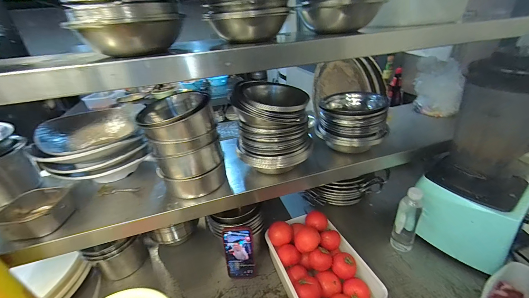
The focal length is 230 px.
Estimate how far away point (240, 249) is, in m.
0.627
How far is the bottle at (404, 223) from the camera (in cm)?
67.4
